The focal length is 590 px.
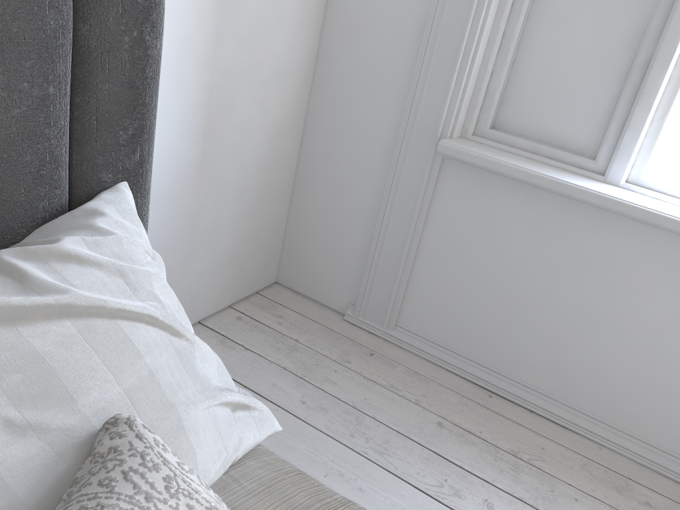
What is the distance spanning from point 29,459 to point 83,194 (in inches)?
16.1

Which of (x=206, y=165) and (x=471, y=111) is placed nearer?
(x=206, y=165)

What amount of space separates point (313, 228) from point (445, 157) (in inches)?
25.9

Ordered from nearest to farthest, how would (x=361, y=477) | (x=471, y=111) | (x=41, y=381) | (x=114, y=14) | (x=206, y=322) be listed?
(x=41, y=381), (x=114, y=14), (x=361, y=477), (x=471, y=111), (x=206, y=322)

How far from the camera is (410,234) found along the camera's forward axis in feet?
7.10

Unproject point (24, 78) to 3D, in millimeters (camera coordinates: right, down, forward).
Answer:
(-388, -214, 724)

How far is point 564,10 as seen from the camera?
1.88 m

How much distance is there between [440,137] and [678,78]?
0.72 m

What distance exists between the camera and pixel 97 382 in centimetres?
69

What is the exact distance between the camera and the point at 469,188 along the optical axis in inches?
80.1

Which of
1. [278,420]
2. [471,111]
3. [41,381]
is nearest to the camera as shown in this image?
[41,381]

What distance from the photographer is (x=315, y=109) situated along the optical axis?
2.25 metres

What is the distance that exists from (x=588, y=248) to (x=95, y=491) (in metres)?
1.69

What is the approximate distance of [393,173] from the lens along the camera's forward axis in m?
2.14

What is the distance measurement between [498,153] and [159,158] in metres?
1.08

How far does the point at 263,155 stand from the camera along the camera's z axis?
2137 mm

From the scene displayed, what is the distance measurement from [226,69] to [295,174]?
25.9 inches

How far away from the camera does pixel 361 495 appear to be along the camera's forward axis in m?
1.58

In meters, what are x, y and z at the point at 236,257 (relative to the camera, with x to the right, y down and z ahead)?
(-0.39, 0.02, 2.24)

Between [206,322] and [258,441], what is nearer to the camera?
[258,441]

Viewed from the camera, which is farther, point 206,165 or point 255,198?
point 255,198

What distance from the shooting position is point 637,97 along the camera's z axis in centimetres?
177

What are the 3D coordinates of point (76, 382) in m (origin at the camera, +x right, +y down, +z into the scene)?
(-0.30, 0.15, 0.67)
